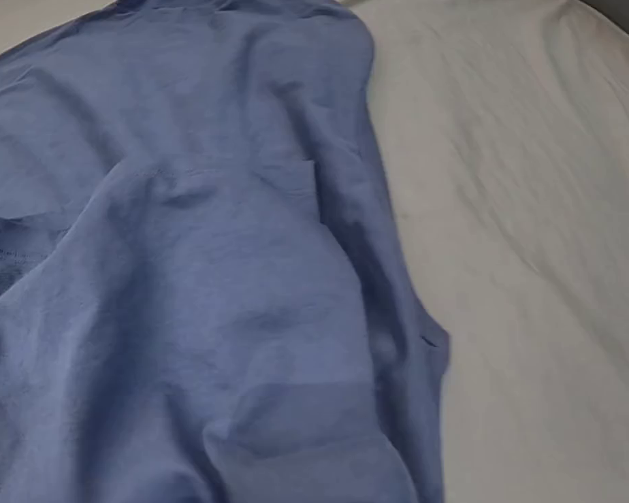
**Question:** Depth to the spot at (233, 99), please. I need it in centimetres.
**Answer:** 22.8 cm

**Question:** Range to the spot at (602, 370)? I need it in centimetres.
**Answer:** 13.8 cm

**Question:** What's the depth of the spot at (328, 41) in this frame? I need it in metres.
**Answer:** 0.283 m

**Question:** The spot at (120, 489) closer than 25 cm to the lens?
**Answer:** yes

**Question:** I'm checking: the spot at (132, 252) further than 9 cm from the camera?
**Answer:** yes

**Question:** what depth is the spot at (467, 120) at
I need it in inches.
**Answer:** 9.5 in

